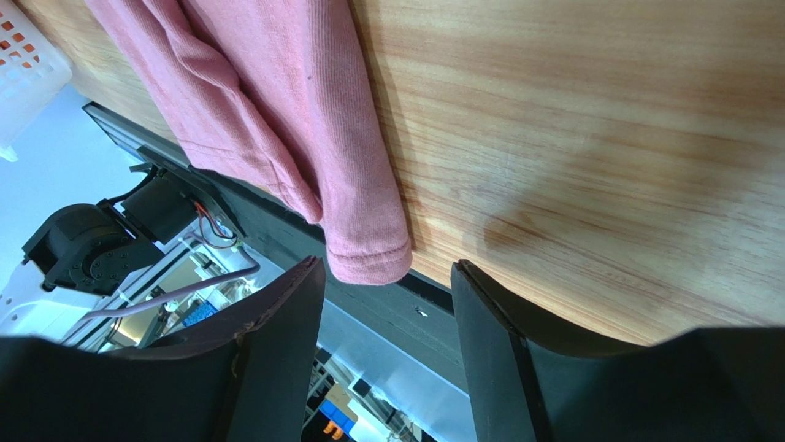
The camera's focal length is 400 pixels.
How far is the basket at 34,65 from the end effector fingertips?
(A) 12 inches
(B) 18 inches
(C) 25 inches
(B)
